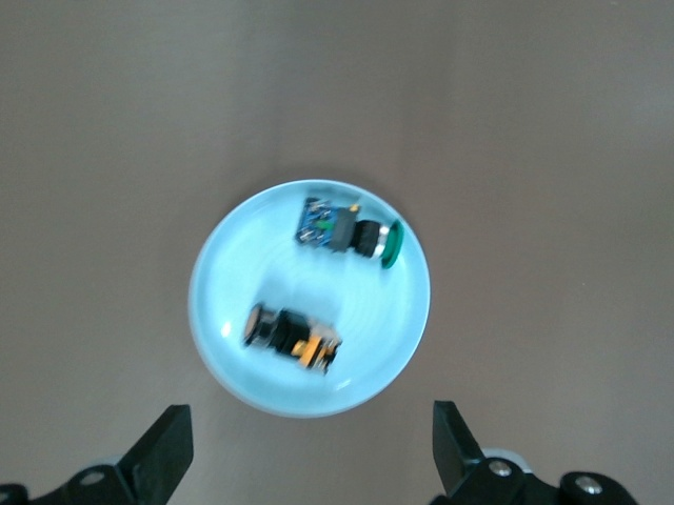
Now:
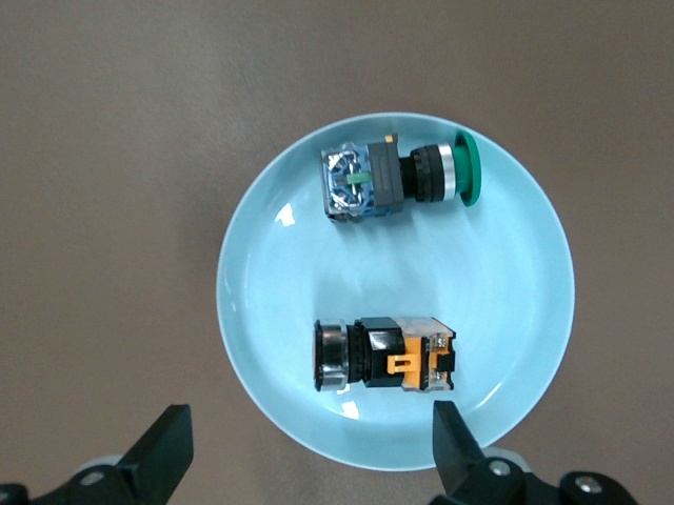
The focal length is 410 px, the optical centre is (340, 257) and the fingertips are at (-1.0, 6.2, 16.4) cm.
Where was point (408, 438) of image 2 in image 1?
[285, 392]
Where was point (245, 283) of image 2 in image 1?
[217, 257]
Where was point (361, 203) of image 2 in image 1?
[321, 241]
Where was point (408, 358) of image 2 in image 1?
[308, 347]
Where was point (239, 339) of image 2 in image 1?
[199, 293]
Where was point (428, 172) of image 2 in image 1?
[369, 237]
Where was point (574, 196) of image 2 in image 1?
[445, 284]
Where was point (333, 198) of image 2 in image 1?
[303, 231]
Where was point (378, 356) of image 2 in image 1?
[291, 341]
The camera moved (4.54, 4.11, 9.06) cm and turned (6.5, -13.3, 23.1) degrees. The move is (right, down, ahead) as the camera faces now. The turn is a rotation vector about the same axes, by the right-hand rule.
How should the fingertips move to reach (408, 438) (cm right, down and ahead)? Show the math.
Match in image 1: (285, 392)
Lens distortion: small
With the camera's turn undone = (285, 392) rotated by (-6.5, 13.3, -23.1) degrees = (448, 439)
Parallax in x = 448 - 408 = 40 px
Pixels from centre = 448 - 340 = 108 px
Depth = (focal length × move right - pixels from centre × move ahead) / parallax = (410 × 4.54 - 108 × 9.06) / 40 = (1861.4 - 978.48) / 40 = 882.92 / 40 = 22.1 cm
Right of the camera = (x - centre x) × depth / focal length = (408 - 340) × 22.1 / 410 = 3.7 cm
Down from the camera = (y - centre y) × depth / focal length = (438 - 257) × 22.1 / 410 = 9.8 cm
From the fingertips = (right, down, depth) - fingertips = (3.7, 9.8, 22.1) - (-1.0, 6.2, 16.4) = (4.7, 3.6, 5.7) cm
Would the fingertips close on that exact spot? no
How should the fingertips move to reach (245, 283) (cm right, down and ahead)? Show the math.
Match in image 1: (217, 257)
Lens distortion: small
With the camera's turn undone = (217, 257) rotated by (-6.5, 13.3, -23.1) degrees = (331, 330)
Parallax in x = 331 - 245 = 86 px
Pixels from centre = 331 - 340 = -9 px
Depth = (focal length × move right - pixels from centre × move ahead) / parallax = (410 × 4.54 - (-9) × 9.06) / 86 = (1861.4 - (-81.54)) / 86 = 1942.94 / 86 = 22.6 cm
Right of the camera = (x - centre x) × depth / focal length = (245 - 340) × 22.6 / 410 = -5.2 cm
Down from the camera = (y - centre y) × depth / focal length = (283 - 257) × 22.6 / 410 = 1.4 cm
From the fingertips = (right, down, depth) - fingertips = (-5.2, 1.4, 22.6) - (-1.0, 6.2, 16.4) = (-4.2, -4.8, 6.2) cm
Would the fingertips close on that exact spot? no
